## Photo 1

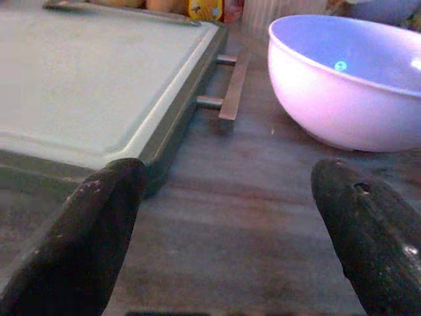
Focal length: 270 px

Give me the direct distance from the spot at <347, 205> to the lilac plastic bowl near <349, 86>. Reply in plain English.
~7.6 centimetres
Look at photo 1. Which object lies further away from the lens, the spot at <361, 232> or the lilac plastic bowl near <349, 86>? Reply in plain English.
The lilac plastic bowl near <349, 86>, I'd say.
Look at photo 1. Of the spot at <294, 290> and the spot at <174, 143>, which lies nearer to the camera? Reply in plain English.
The nearer one is the spot at <294, 290>.
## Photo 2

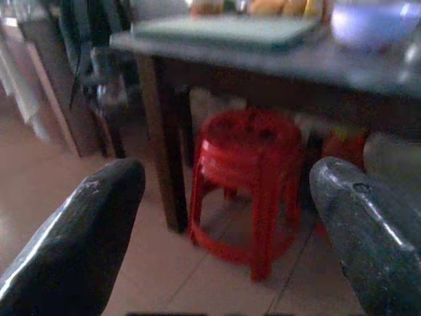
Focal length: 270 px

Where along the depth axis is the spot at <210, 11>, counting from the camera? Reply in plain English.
Approximately 68.1 centimetres.
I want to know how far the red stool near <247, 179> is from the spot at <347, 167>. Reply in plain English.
~56.4 centimetres
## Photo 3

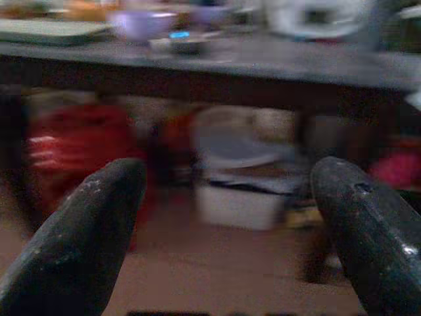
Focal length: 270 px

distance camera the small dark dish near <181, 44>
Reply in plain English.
53.1 centimetres, roughly.
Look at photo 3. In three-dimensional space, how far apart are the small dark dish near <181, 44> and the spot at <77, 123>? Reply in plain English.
I get 49.5 centimetres.
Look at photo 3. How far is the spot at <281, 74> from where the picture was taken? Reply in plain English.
Depth: 49.2 centimetres.
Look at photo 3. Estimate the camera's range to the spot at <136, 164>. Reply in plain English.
9.1 centimetres from the camera.
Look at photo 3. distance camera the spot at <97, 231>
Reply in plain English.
The depth is 6.4 centimetres.
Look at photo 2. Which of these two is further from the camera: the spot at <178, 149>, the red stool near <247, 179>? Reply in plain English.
Farther: the spot at <178, 149>
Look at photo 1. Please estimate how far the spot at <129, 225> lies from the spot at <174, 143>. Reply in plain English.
Just about 7.1 centimetres.
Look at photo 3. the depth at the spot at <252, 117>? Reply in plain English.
Somewhere near 99.8 centimetres.
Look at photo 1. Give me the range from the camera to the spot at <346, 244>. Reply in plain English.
Roughly 7.4 centimetres.
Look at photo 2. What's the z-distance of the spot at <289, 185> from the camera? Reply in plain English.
Roughly 83.8 centimetres.
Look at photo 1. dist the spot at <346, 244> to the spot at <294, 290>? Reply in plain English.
Somewhere around 4.3 centimetres.
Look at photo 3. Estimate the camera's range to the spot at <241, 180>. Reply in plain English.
The depth is 93.0 centimetres.
